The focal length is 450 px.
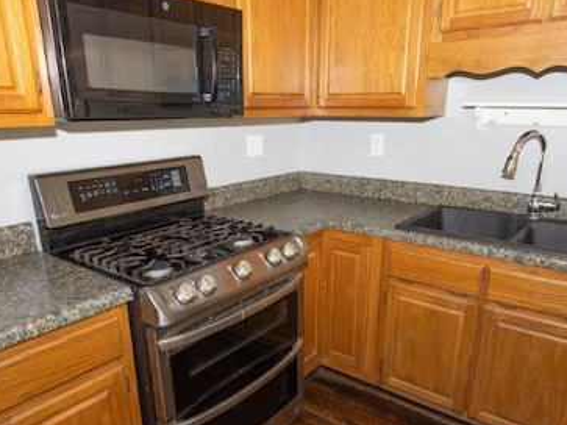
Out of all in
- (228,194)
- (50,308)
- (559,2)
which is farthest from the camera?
(228,194)

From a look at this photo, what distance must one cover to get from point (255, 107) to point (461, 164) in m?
1.03

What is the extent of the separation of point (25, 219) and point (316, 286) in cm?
122

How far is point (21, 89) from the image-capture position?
131 cm

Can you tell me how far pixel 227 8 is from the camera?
1766mm

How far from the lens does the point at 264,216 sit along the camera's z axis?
2.11 m

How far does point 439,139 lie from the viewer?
7.40 ft

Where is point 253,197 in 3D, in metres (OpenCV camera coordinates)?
(-0.16, -0.07, 2.45)

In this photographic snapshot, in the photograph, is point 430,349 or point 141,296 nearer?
point 141,296

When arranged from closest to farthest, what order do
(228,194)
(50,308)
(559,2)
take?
(50,308), (559,2), (228,194)

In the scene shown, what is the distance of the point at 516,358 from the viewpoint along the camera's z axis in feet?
5.47

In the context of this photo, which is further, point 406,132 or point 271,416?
point 406,132

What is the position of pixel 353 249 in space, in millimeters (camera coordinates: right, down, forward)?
(319, 171, 2020)

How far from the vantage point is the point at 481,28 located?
180 cm

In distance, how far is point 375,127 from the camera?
2454mm

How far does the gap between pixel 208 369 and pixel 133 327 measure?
0.98ft

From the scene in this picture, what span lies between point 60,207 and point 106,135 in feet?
1.25

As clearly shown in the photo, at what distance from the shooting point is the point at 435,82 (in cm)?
208

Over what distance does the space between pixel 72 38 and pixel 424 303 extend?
1571mm

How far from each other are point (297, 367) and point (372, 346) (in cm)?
41

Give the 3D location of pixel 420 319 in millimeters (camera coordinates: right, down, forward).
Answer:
(591, 463, 1886)

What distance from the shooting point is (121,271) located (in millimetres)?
1356

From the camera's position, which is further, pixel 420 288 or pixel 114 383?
pixel 420 288
